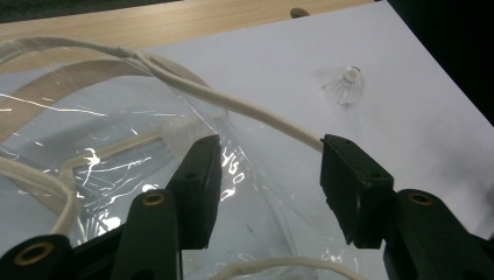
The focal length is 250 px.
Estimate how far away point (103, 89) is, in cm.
32.5
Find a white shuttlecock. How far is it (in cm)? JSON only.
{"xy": [344, 89], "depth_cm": 44.8}
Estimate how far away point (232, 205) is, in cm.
31.1
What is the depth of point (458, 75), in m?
0.585
